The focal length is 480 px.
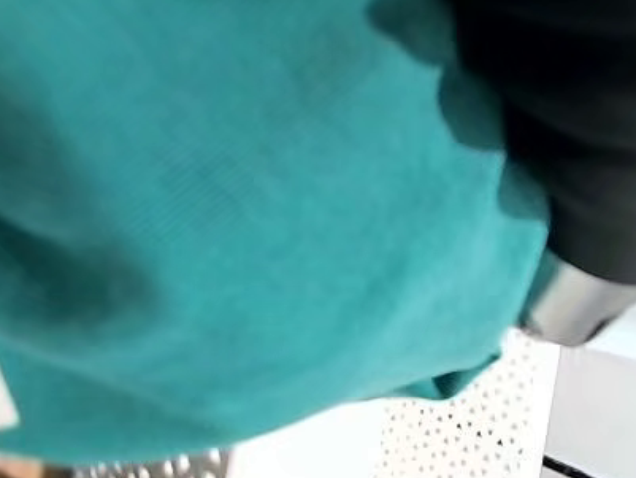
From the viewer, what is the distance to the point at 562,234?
0.067 meters

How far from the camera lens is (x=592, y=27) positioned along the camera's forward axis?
0.046 m

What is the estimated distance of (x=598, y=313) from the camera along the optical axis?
0.252ft

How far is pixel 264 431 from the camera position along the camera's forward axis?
0.250 ft

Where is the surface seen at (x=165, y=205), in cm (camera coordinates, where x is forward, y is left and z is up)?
(5.3, 1.6, 0.4)

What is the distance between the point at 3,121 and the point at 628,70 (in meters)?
0.062

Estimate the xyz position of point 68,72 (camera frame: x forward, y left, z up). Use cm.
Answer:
(4.8, 2.3, 1.6)

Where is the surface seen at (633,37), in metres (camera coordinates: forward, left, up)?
(0.044, -0.031, 0.020)

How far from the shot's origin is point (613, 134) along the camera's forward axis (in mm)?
51

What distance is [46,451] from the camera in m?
0.070

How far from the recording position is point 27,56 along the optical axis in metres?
0.047

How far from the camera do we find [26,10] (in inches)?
1.83

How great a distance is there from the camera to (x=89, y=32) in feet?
0.155
